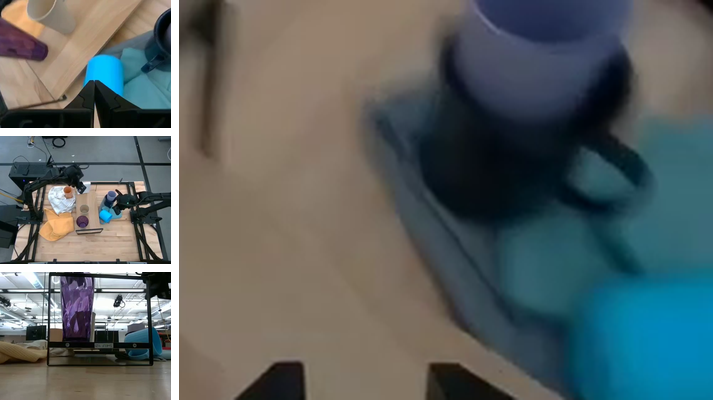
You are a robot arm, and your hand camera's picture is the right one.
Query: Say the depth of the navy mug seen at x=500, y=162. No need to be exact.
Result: 43 cm
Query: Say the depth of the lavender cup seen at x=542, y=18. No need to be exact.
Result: 42 cm
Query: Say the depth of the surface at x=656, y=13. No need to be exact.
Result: 61 cm
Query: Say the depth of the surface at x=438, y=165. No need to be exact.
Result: 46 cm
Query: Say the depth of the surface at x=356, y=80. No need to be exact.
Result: 51 cm
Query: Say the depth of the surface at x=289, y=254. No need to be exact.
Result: 40 cm
